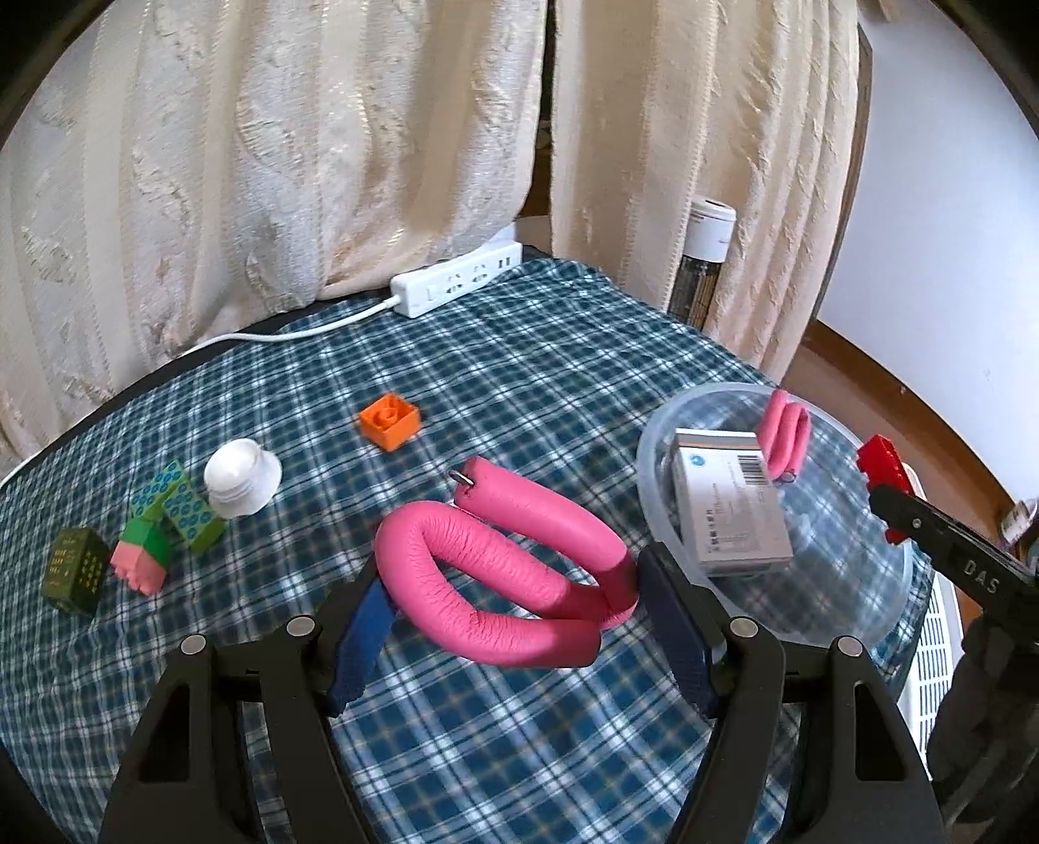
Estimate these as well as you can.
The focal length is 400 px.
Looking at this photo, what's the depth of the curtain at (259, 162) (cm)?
23.5 cm.
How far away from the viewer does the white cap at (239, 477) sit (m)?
About 0.221 m from the camera.
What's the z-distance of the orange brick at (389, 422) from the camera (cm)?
Somewhere near 26.8 cm.
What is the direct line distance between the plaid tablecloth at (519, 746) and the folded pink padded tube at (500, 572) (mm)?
roughly 114 mm
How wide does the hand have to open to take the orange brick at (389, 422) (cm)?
It measures about 4.0 cm.
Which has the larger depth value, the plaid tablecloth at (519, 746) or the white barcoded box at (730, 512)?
The white barcoded box is further.
